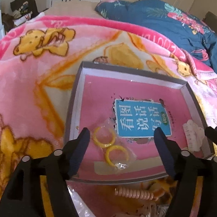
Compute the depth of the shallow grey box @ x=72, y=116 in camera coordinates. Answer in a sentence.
The shallow grey box @ x=72, y=116 appears at a camera distance of 19.1 centimeters.

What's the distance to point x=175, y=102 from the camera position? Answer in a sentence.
Point x=175, y=102 is at a depth of 28.3 centimeters.

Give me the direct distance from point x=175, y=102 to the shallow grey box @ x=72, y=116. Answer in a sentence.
The actual distance between point x=175, y=102 and the shallow grey box @ x=72, y=116 is close to 26.0 centimeters.

